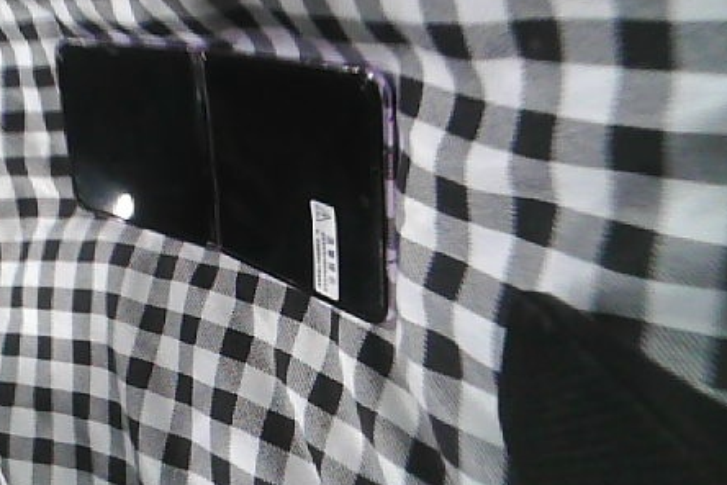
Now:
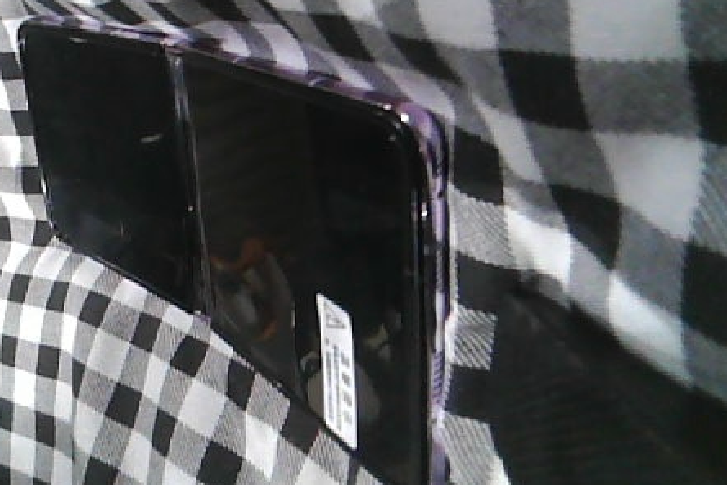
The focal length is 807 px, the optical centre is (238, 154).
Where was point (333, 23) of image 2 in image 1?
[325, 21]
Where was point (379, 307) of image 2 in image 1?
[354, 196]
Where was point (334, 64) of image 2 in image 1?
[321, 50]
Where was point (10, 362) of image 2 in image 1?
[48, 307]
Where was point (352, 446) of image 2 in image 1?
[336, 299]
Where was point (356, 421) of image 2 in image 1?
[338, 281]
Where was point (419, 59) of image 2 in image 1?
[382, 34]
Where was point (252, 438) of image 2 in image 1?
[259, 321]
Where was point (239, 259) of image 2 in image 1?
[246, 197]
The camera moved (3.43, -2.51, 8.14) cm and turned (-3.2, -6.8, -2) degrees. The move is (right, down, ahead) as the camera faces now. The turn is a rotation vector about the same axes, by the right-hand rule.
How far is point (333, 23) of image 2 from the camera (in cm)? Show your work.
Same point in image 1: (325, 21)
Lens distortion: small
Without the rotation = (325, 21) rotated by (3.2, 6.8, 2) degrees = (431, -24)
Parallax in x = 431 - 333 = 98 px
Pixels from centre = 431 - 238 = 193 px
Depth = (focal length × move right - pixels from centre × move ahead) / parallax = (807 × 3.43 - 193 × 8.14) / 98 = (2768.01 - 1571.02) / 98 = 1196.99 / 98 = 12.2 cm
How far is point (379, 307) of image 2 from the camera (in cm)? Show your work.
Same point in image 1: (354, 196)
Lens distortion: small
Without the rotation = (354, 196) rotated by (3.2, 6.8, 2) degrees = (453, 157)
Parallax in y = 157 - 307 = -150 px
Pixels from centre = 157 - 154 = 3 px
Depth = (focal length × move down - pixels from centre × move ahead) / parallax = (807 × (-2.51) - 3 × 8.14) / (-150) = (-2025.57 - 24.42) / (-150) = -2049.99 / (-150) = 13.7 cm
